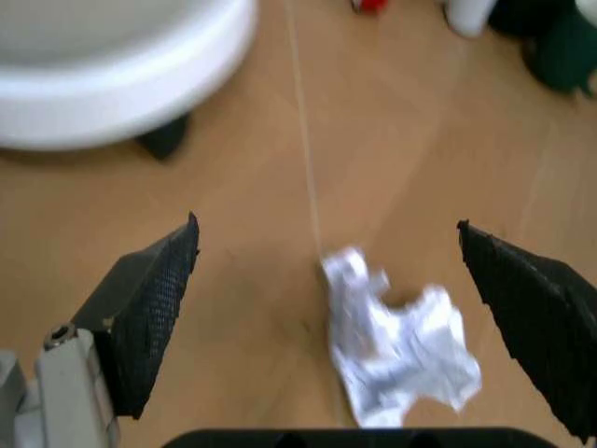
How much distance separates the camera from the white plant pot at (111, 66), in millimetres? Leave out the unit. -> 254
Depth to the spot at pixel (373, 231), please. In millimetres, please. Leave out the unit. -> 352
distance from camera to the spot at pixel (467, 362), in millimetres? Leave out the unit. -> 265
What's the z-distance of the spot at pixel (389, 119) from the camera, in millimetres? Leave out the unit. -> 433
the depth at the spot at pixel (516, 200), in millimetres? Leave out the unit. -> 402
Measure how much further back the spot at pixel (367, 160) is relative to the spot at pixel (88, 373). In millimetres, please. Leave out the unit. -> 334
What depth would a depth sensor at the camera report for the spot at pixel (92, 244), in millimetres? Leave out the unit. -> 303
